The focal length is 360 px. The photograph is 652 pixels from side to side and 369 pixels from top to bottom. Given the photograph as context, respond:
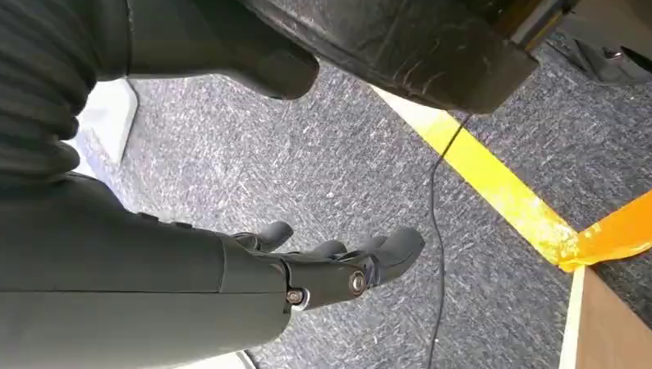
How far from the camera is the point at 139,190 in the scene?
0.951 metres

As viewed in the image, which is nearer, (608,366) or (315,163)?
(608,366)

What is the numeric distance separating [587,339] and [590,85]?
0.276m

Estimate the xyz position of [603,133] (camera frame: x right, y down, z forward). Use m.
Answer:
(0.316, -0.058, 0.399)

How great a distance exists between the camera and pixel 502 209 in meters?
0.470

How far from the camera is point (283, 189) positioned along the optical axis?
67.0cm

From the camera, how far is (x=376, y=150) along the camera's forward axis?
55.1 centimetres

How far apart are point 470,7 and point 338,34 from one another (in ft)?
0.075

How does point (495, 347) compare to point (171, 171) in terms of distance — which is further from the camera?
point (171, 171)

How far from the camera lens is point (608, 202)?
40.4 centimetres

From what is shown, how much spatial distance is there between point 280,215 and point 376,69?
63.7cm

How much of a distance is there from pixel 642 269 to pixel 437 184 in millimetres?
247

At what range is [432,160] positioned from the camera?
509mm

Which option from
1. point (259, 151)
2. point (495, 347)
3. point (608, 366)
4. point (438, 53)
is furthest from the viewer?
point (259, 151)

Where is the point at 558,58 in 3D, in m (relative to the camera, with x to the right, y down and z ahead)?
(0.273, -0.148, 0.413)

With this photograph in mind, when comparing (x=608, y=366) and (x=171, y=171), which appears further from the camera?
(x=171, y=171)

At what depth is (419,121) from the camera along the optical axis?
1.676ft

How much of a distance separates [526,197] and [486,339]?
0.211 metres

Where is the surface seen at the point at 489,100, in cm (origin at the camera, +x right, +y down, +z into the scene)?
(3.5, -1.8, 7.7)

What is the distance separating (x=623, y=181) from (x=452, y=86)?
0.450 m

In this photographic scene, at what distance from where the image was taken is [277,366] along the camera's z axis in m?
0.768

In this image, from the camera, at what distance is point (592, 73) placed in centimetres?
39.2

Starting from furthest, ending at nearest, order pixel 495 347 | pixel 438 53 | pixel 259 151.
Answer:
pixel 259 151, pixel 495 347, pixel 438 53
